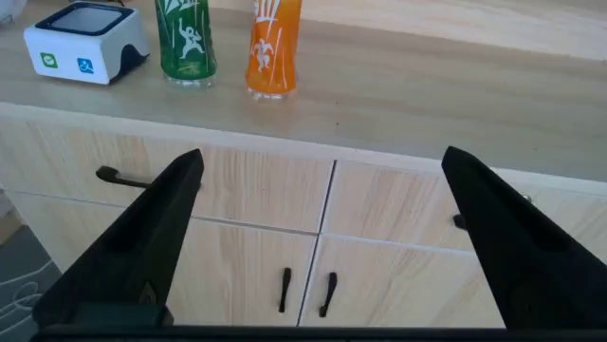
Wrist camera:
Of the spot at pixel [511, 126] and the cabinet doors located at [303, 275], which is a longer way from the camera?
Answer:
The cabinet doors located at [303, 275].
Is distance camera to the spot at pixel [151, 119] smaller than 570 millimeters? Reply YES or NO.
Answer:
YES.
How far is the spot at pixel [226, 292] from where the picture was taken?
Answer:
60 centimeters.
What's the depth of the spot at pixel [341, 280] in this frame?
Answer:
54 centimeters.
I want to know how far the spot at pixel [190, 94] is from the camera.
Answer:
41 centimeters.
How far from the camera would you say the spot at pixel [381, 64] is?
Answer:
54 centimeters.
